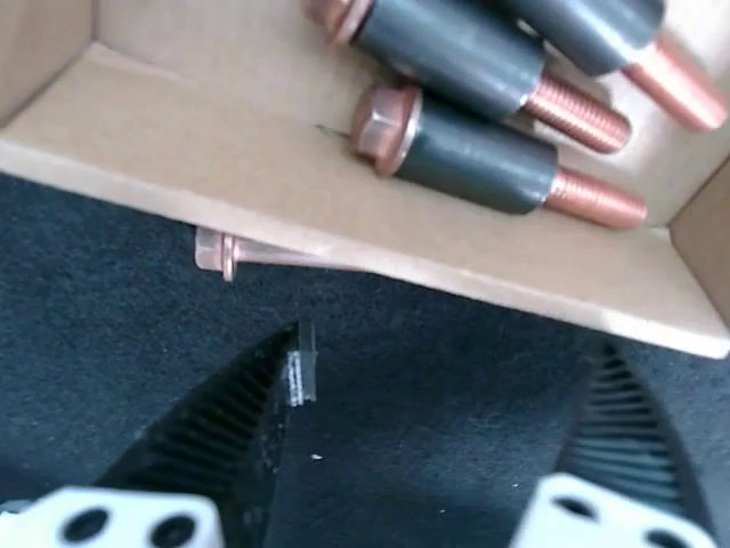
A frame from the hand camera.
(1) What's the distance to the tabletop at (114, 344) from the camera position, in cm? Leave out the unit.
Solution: 17.3
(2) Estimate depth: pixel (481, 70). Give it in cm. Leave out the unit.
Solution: 9.8
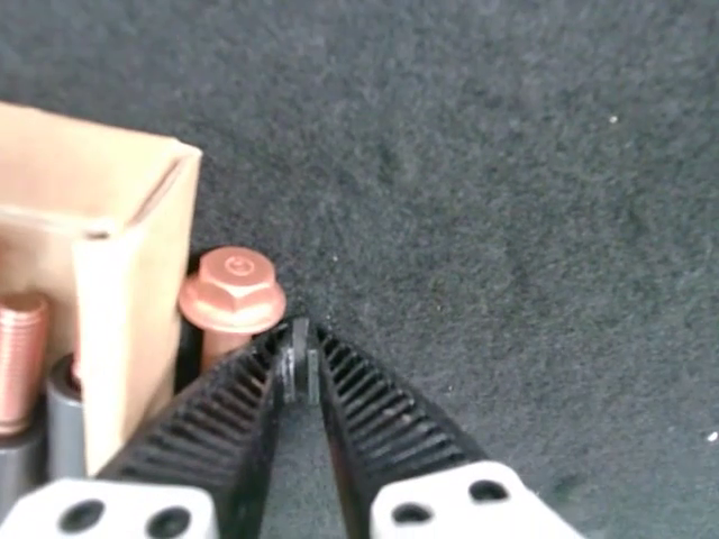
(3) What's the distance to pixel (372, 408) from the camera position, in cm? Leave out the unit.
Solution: 10.1
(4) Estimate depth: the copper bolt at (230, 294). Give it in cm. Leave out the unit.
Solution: 12.1
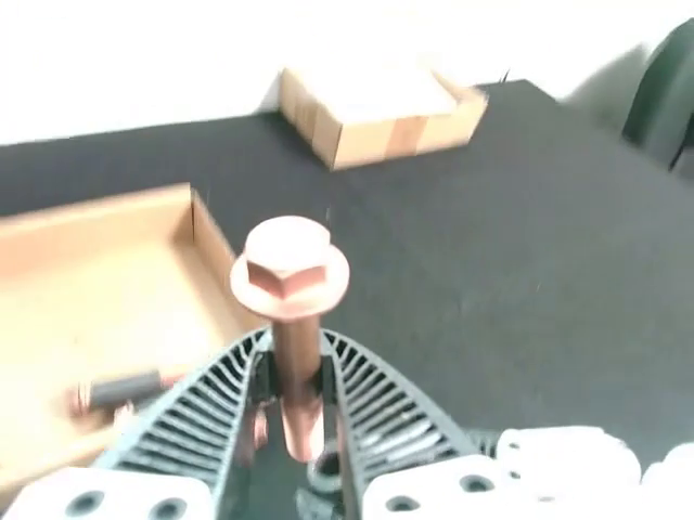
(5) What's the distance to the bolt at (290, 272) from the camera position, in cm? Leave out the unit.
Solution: 9.3
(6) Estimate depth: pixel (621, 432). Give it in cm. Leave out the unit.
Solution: 31.2
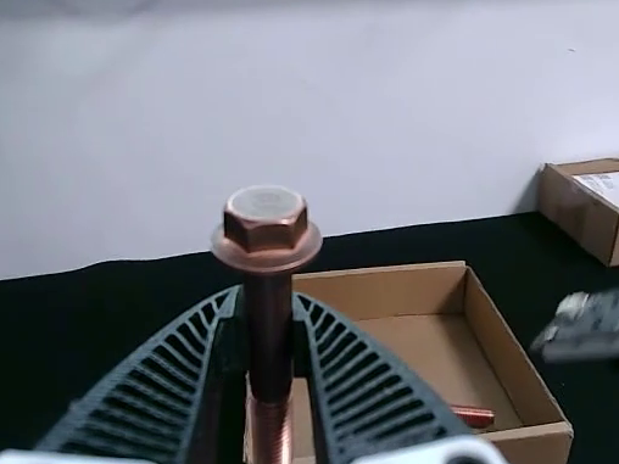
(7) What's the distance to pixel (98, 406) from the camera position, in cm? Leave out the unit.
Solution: 9.2
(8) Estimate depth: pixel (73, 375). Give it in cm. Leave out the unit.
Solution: 44.7
